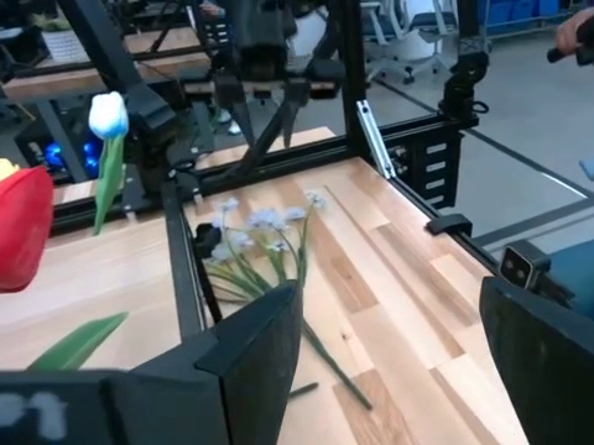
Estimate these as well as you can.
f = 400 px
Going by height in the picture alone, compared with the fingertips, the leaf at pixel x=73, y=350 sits lower.
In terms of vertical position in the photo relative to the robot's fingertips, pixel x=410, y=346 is further down.
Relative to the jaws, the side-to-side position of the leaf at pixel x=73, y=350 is 12 cm left.
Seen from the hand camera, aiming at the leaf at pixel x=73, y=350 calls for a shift down.
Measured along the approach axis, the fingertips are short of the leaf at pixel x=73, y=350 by 3 cm.
